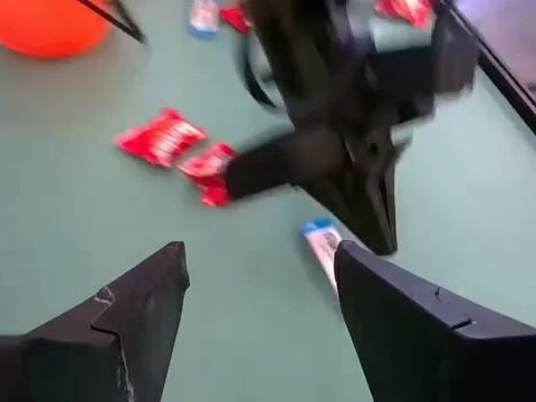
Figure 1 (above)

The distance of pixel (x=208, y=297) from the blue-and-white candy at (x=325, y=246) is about 12 cm.
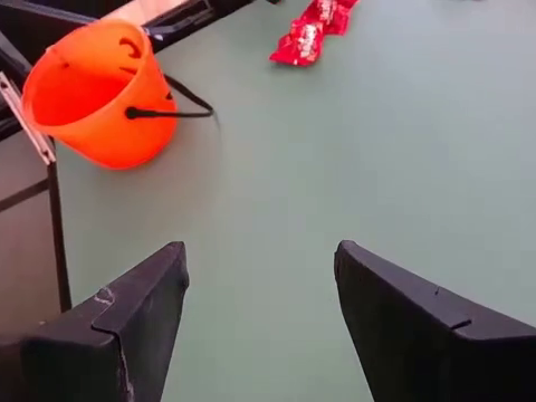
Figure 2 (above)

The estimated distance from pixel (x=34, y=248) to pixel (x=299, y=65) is 157 cm.
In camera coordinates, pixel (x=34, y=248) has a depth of 156 cm.
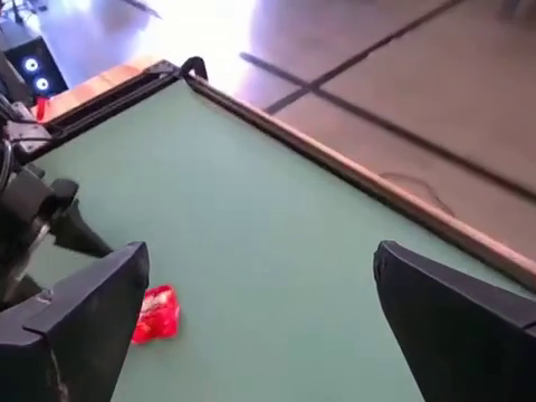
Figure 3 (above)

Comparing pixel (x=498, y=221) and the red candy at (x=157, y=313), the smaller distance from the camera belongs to the red candy at (x=157, y=313).
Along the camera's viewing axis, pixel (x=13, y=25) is 214 cm out.
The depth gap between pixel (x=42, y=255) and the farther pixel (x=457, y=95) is 176 cm.
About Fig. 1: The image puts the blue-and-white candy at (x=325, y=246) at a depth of 34 cm.
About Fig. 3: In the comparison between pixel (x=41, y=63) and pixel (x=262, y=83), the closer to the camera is pixel (x=41, y=63).
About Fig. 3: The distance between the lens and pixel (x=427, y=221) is 50 cm.
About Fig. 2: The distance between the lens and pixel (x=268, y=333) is 38 cm.
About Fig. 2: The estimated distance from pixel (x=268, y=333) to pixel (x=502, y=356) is 35 cm.
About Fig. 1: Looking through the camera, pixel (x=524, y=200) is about 42 cm away.
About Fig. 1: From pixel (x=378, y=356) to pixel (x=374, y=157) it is 17 cm.
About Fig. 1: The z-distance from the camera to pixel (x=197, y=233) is 34 cm.
